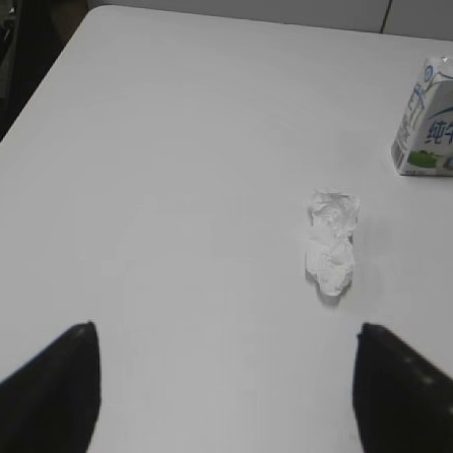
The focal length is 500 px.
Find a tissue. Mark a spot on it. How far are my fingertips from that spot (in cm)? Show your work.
Where the fingertips would meet: pixel (224, 358), depth: about 12.0 cm
Tissue: pixel (333, 210), depth: about 42.3 cm
Ahead = object depth - fingertip depth = 42.3 - 12.0 = 30.3 cm
Right of the fingertips: about 9.8 cm
Down from the fingertips: about -4.5 cm
Distance = sqrt(ahead^2 + right^2 + down^2) = sqrt(30.3^2 + 9.8^2 + (-4.5)^2) = 32.2 cm
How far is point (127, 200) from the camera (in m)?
0.458
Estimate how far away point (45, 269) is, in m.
0.407
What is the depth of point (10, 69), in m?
0.716
